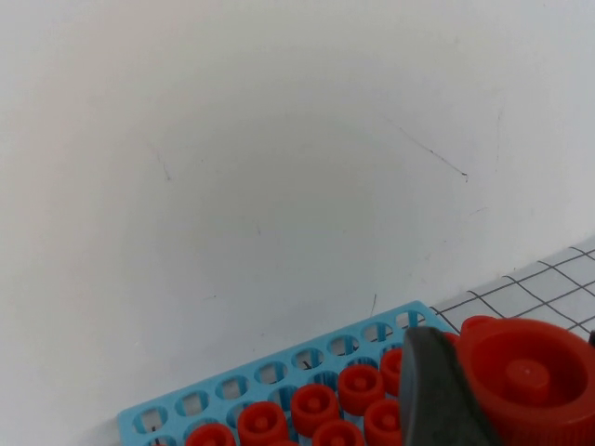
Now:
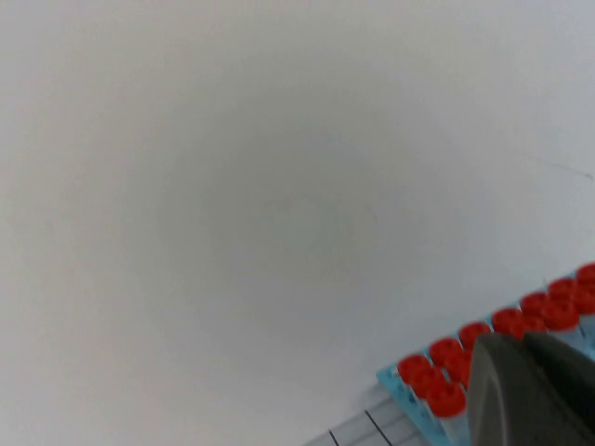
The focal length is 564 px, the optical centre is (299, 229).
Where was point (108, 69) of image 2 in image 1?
out of view
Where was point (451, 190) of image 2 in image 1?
[296, 168]
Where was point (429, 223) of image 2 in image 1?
[254, 206]
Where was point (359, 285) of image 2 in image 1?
[126, 277]
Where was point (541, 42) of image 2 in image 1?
out of view
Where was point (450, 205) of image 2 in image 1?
[290, 188]
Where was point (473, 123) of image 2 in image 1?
[353, 79]
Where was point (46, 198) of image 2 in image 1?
out of view
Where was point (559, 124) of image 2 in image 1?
[457, 111]
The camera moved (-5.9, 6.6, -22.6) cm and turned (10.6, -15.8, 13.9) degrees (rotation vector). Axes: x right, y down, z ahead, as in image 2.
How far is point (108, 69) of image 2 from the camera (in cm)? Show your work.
Same point in image 1: out of view, so can't triangulate
Estimated depth ≈ 53.1 cm
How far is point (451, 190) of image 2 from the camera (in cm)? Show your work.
Same point in image 1: (296, 168)
Lens distortion: small
Without the rotation = (296, 168) rotated by (-10.6, 15.8, -13.9) degrees = (452, 255)
Disparity in y = 255 - 190 = 65 px
Pixels from centre = 255 - 229 = 26 px
Depth = (focal length · move down - pixels from centre · move ahead) / disparity = (564 · 6.6 - 26 · (-22.6)) / 65 = (3722.4 - (-587.6)) / 65 = 4310 / 65 = 66.3 cm
